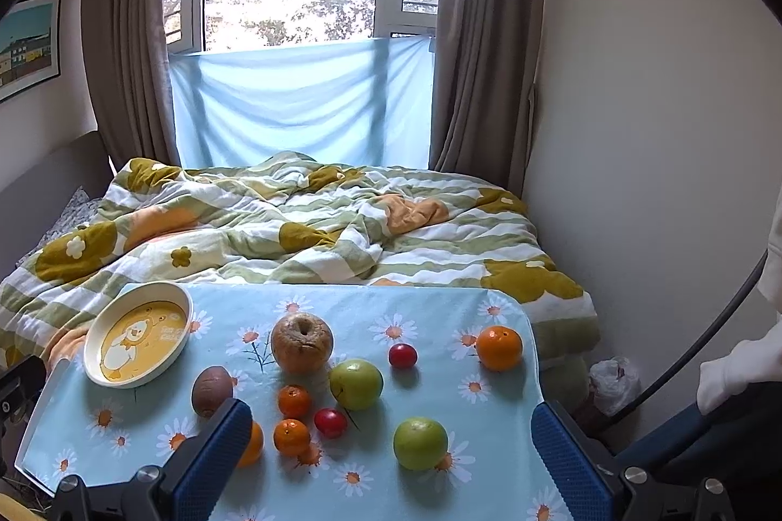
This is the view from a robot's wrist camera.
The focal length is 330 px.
Operator: Would it be wrong to deny that the brownish apple is to the left of the yellow duck, from the camera's perspective?
Robot: no
Operator: If the image were rotated 180 degrees, which side of the brownish apple would the yellow duck be on, left or right?
Robot: right
Operator: Imagine looking back at the camera from the far side of the scene. Would the orange at (498, 347) be on your right or left compared to the kiwi?
Robot: left
Operator: Tallying items from right to left across the image, does the kiwi get tallied before the orange at (498, 347)?
Robot: no
